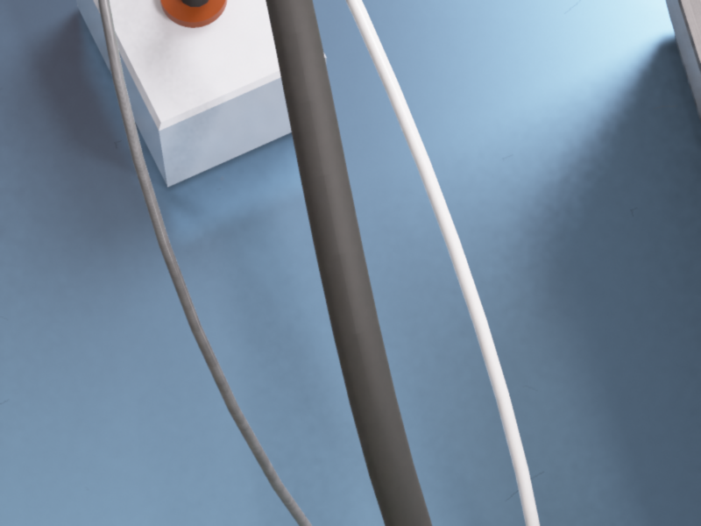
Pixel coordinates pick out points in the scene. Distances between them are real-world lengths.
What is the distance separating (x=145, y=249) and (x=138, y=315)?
2.8 centimetres

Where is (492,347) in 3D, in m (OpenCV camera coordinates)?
(0.050, 0.030, 0.910)

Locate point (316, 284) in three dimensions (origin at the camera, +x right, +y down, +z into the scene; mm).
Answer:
(-14, 9, 1038)

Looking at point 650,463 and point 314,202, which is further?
point 650,463

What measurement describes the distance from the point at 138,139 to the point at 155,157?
26.4 cm

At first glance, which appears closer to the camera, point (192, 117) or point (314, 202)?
point (314, 202)

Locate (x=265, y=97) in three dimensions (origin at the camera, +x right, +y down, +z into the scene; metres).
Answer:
(-0.033, -0.065, 1.016)

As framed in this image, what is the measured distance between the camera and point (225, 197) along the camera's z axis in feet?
3.447

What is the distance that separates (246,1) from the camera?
1014mm

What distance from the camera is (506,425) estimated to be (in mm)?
917

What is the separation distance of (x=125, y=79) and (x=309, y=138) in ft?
1.052

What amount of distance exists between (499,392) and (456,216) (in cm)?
14.9

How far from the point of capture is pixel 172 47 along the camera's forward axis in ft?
3.302

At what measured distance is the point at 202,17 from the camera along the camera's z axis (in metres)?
1.006

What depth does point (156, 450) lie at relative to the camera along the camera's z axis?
101.3 cm

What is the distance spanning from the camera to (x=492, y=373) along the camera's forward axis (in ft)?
2.994

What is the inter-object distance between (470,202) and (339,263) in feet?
1.120

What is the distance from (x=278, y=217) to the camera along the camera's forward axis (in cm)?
104.8

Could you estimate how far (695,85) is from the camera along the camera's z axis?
3.215 feet

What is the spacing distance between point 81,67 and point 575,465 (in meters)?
0.262
